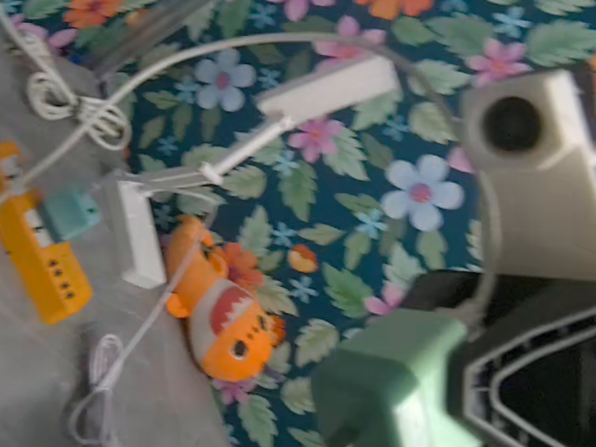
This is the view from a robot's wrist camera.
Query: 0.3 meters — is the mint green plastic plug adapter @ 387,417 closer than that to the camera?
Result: yes
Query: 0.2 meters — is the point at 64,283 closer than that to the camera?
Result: no
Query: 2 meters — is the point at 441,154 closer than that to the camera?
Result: yes
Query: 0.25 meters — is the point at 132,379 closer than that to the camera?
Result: no
